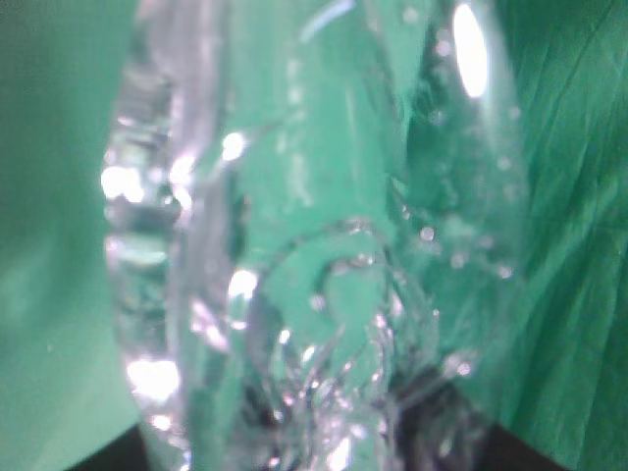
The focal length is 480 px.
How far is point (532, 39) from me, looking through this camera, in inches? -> Somewhere near 15.6 in.
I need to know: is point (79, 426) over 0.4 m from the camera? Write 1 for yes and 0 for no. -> 0
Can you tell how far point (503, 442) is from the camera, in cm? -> It's 7.1 cm away.
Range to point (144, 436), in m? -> It's 0.073 m away.
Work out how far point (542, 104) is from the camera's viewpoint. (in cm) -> 39.0 cm or so.
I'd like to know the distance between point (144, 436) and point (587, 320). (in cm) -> roughly 37.3 cm
